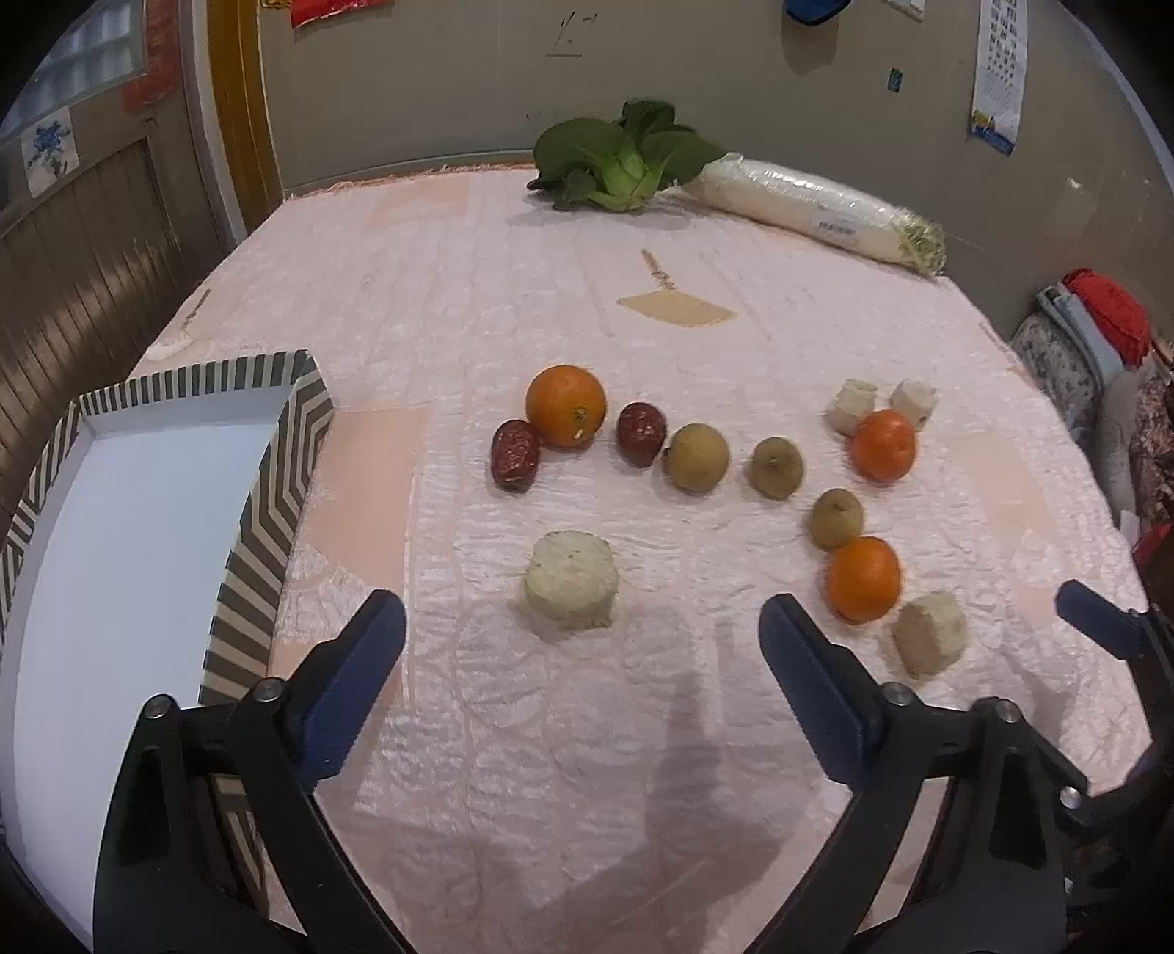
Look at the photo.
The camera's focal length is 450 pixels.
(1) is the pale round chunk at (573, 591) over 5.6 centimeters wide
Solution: no
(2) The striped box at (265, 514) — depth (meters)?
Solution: 0.132 meters
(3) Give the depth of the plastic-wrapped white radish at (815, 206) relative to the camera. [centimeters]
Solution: 33.8 centimeters
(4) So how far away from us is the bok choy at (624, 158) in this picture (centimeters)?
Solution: 32.4 centimeters
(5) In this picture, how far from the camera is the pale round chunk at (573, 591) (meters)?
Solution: 0.137 meters
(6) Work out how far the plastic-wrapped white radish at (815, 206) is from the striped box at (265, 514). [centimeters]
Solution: 48.5 centimeters
